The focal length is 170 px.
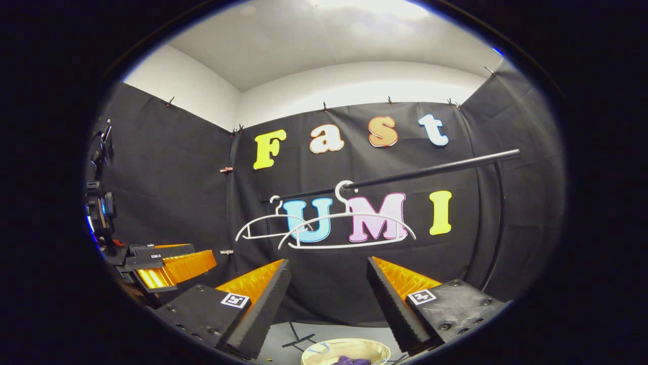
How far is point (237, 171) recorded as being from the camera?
3.586 ft

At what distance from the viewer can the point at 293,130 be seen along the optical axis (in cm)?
107.7

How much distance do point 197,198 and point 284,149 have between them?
0.714 m

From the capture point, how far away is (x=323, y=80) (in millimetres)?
1498

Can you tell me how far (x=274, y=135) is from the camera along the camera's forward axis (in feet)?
3.593

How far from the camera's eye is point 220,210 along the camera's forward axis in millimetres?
974

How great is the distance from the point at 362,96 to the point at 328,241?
4.851ft

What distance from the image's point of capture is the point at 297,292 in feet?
2.805

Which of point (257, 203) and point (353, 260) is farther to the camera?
point (257, 203)

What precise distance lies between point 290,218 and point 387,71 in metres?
2.042

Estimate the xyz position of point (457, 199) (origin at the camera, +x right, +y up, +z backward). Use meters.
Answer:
(0.801, -0.089, -0.738)

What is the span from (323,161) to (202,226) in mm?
931

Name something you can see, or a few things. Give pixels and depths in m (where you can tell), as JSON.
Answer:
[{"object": "black clothes rail", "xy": [430, 171], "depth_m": 0.259}, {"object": "purple cloth", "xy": [350, 361]}]

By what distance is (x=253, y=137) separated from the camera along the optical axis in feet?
3.725

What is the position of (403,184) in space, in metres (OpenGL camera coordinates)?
(0.443, 0.011, -0.845)

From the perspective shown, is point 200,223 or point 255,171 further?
point 255,171

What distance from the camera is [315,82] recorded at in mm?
1517
